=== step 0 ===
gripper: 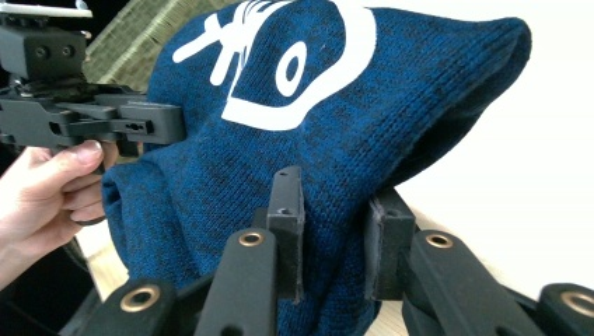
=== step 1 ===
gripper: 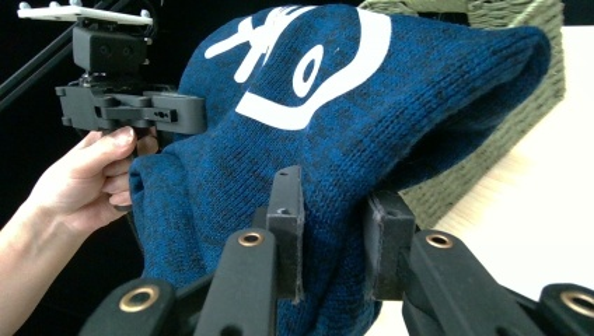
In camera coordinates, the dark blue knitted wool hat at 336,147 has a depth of nine centimetres.
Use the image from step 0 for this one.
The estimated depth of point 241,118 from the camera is fifteen centimetres.
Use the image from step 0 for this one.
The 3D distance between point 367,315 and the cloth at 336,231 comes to three centimetres.
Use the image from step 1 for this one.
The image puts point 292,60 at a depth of fourteen centimetres.
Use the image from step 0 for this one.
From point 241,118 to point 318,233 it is eight centimetres.
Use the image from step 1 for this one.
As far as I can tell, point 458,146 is ten centimetres from the camera.
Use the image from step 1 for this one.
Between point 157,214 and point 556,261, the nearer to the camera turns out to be point 157,214.
